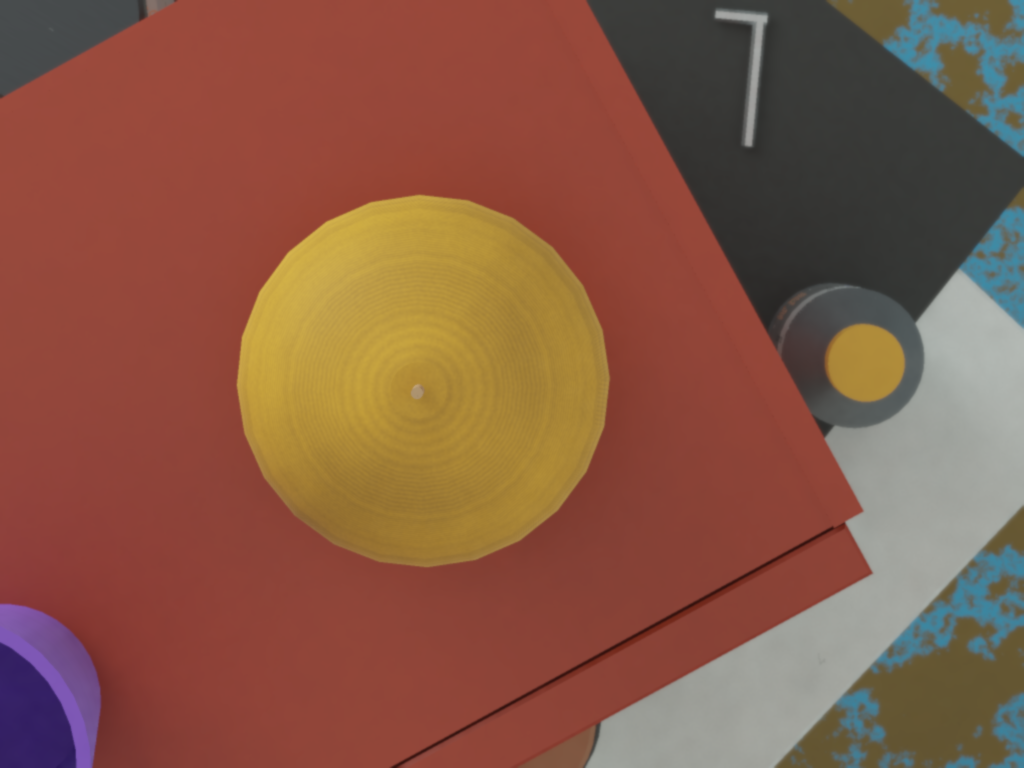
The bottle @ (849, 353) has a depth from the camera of 120 cm.
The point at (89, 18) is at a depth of 122 cm.
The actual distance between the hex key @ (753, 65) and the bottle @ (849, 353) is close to 18 cm.
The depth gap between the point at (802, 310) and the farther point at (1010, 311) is 83 cm.
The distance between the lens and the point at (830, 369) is 120 cm.
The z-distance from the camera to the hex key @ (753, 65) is 132 cm.
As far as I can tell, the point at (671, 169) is 73 cm from the camera.
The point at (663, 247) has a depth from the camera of 73 cm.
